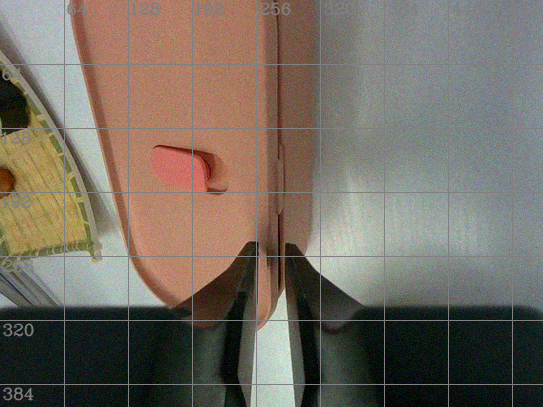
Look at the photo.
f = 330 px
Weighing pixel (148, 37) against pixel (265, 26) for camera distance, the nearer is pixel (265, 26).
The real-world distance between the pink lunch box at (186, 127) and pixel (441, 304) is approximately 16 cm.
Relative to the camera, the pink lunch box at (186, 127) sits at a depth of 15 cm.
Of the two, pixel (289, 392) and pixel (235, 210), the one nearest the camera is pixel (235, 210).
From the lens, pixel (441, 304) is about 18 cm away.
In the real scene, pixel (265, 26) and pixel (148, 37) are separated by 6 cm, point to point.
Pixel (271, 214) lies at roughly 14 cm from the camera.
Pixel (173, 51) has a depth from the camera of 13 cm.
